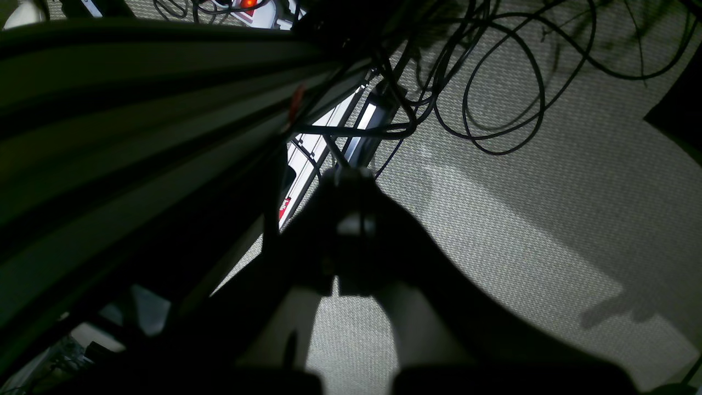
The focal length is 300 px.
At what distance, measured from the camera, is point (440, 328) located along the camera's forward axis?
57 mm
